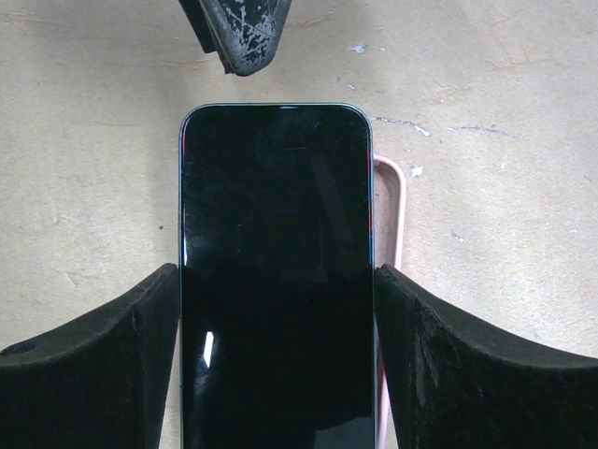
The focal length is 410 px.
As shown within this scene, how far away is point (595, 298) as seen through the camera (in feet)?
0.631

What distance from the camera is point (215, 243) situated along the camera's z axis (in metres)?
0.142

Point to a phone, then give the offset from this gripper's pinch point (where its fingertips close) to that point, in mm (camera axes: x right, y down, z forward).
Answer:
(277, 281), offset (0, 2, -7)

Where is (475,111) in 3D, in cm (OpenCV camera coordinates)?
(8.9, -5.7, 20.9)

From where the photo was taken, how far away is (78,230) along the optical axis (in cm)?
17.6

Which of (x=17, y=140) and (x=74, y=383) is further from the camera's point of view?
(x=17, y=140)

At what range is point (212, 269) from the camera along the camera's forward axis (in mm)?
142

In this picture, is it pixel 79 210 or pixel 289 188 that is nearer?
pixel 289 188

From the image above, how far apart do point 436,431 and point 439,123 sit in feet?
0.511

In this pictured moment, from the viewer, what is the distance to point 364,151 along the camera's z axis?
148mm

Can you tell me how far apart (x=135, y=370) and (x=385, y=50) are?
0.627ft

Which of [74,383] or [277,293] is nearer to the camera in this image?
[74,383]

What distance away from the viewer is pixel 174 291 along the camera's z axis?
5.20 inches

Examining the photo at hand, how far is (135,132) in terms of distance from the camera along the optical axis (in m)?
0.189

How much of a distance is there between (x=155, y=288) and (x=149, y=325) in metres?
0.012

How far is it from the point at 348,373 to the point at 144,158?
0.130m

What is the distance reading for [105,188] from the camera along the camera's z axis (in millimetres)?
182

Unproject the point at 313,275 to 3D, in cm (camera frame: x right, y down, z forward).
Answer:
(0.5, 1.8, 14.3)
